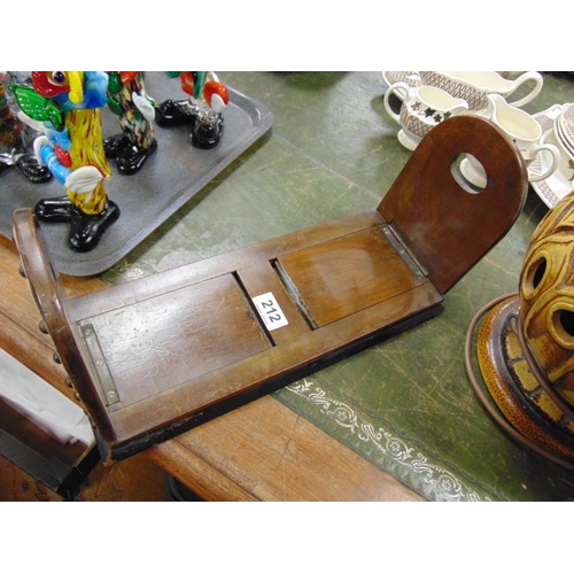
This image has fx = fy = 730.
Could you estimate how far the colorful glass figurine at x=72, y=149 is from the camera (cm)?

Approx. 77.0 centimetres.

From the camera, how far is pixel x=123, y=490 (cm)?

Approx. 104.0 centimetres.

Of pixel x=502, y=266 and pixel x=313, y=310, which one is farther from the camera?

Pixel x=502, y=266.

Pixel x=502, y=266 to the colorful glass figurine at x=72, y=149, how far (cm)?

Approx. 54.4 centimetres.

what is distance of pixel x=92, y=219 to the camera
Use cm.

Approx. 83.4 centimetres.

